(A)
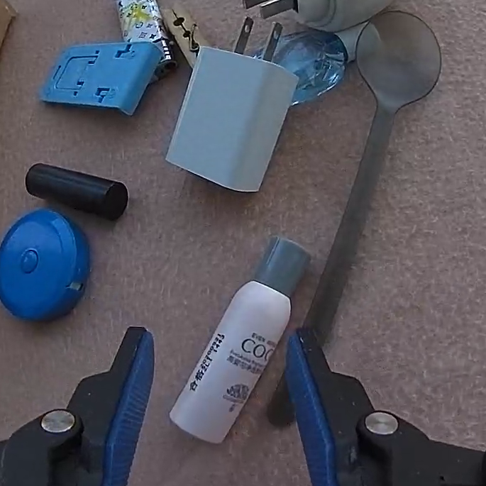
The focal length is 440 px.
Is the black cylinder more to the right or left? left
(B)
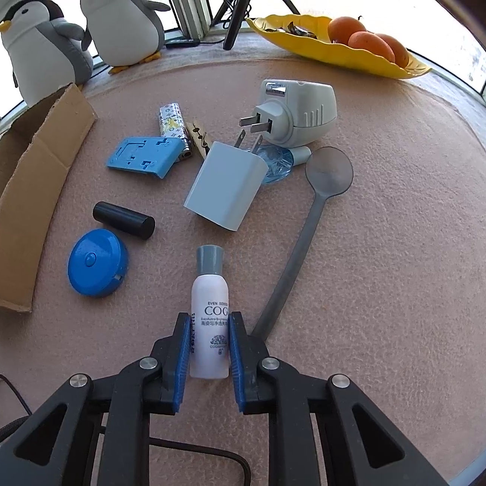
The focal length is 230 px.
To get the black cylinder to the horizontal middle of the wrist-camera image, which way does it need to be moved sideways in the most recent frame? right
